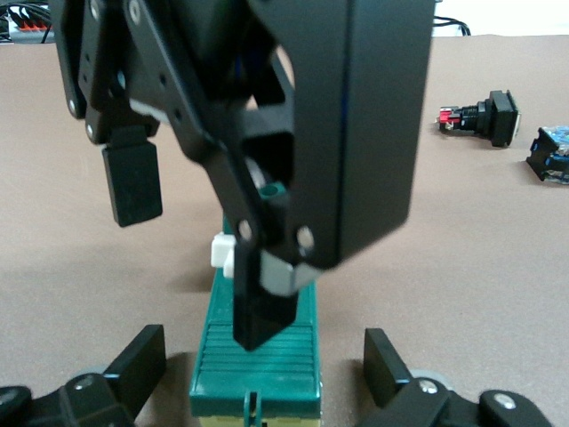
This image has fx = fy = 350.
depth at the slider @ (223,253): 12.8 centimeters
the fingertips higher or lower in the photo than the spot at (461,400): higher
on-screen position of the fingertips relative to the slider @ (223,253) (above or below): below
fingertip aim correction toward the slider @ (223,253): left 1.3 centimeters, then up 5.2 centimeters
